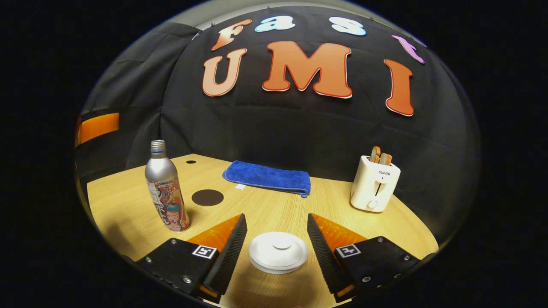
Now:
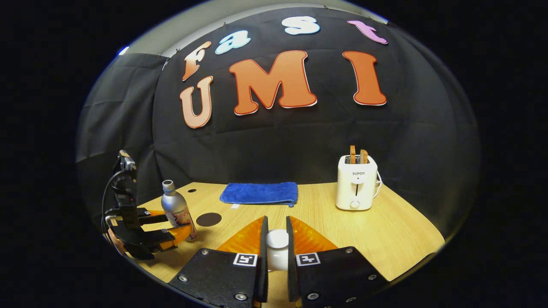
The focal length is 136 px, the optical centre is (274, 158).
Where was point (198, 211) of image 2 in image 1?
[195, 185]
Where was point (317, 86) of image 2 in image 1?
[355, 82]
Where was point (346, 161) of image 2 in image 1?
[370, 160]
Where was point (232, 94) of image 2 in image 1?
[264, 69]
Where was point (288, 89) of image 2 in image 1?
[326, 77]
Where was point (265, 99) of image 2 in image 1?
[299, 80]
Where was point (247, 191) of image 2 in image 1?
[256, 172]
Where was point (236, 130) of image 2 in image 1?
[259, 106]
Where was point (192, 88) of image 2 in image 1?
[220, 57]
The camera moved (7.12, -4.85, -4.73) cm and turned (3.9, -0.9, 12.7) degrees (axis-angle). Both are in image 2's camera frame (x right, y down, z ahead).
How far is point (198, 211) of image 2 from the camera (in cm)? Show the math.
In image 1: (195, 185)
Lens distortion: too large to triangulate
Depth ≈ 43.6 cm
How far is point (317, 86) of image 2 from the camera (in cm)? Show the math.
In image 1: (355, 82)
Lens distortion: too large to triangulate
Depth ≈ 44.7 cm
